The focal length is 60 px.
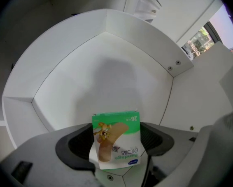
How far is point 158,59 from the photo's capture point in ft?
0.457

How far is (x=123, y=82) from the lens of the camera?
0.122 meters

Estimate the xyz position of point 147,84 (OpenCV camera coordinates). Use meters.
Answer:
(0.069, -0.021, 0.130)

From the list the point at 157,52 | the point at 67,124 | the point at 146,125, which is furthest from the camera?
the point at 157,52

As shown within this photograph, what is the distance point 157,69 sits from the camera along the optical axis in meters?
0.143

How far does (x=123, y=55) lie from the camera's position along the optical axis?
133 millimetres

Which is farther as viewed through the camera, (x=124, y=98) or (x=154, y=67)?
(x=154, y=67)

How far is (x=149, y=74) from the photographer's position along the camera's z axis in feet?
0.444

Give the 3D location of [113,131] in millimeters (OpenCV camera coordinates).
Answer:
(-4, 50, 74)

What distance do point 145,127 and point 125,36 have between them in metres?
0.208

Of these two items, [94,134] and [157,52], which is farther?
[157,52]

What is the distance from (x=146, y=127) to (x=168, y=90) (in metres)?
0.134

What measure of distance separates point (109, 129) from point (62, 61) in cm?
16.7

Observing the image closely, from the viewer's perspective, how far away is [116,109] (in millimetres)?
111

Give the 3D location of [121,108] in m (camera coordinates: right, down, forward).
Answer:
(0.009, 0.028, 0.113)

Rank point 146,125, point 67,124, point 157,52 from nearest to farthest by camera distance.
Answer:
point 146,125 < point 67,124 < point 157,52

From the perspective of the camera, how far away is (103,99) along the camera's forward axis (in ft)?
0.364

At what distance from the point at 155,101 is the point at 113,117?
10.4 cm

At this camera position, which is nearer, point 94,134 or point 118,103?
point 94,134

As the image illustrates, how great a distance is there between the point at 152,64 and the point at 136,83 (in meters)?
0.079

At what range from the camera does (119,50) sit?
0.134m

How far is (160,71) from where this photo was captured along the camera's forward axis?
5.62 inches
